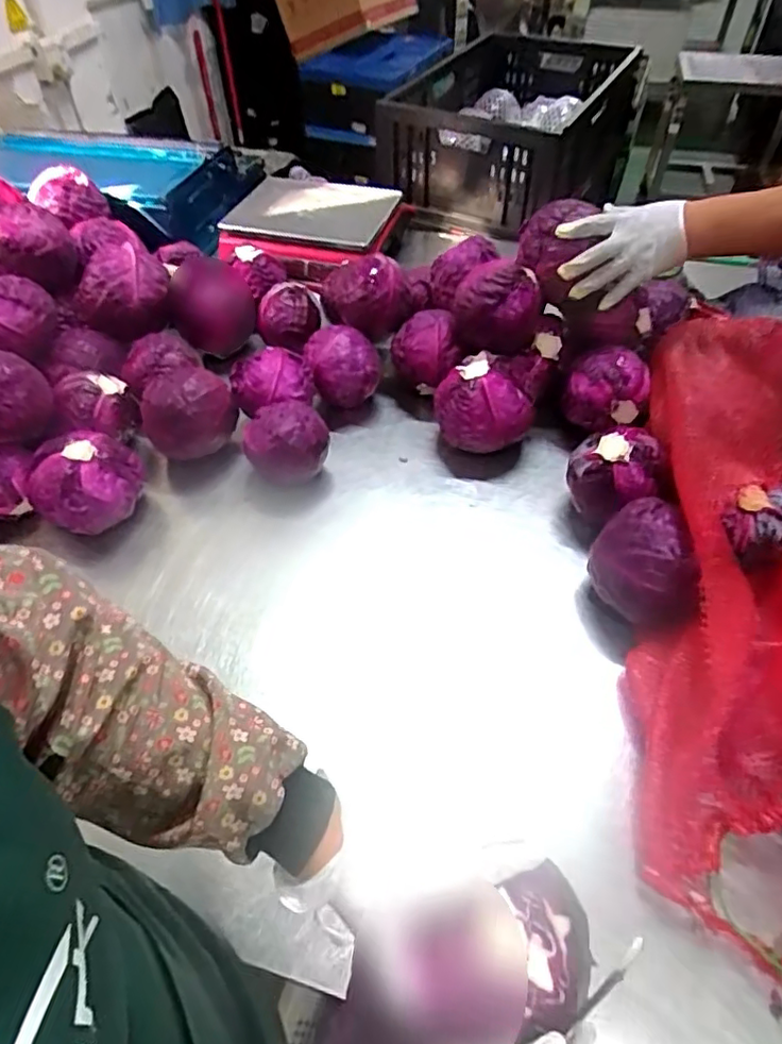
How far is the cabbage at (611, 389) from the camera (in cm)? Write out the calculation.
Edges: (562, 389), (650, 389)
Actual size ≈ 11.8 cm
Size in pixels = 650 - 562 = 88 px
Focal length ≈ 610 px
Distance from the camera = focal length * actual size / size in pixels = 610 * 11.8 / 88 = 81.8 cm
